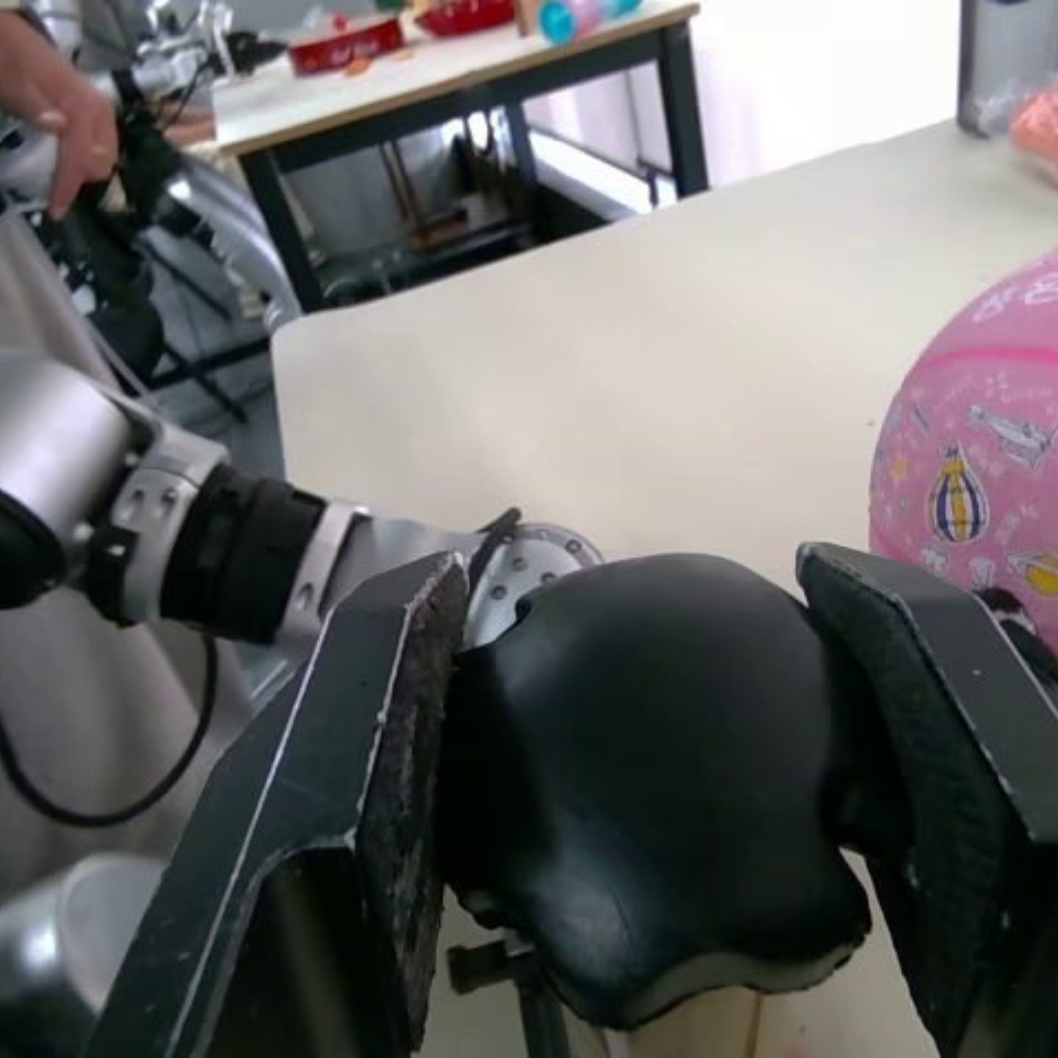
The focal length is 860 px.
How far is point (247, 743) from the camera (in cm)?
6.5
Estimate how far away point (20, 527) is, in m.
0.263
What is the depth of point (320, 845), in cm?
5.7
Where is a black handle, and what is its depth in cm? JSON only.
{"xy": [642, 805], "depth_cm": 7.1}
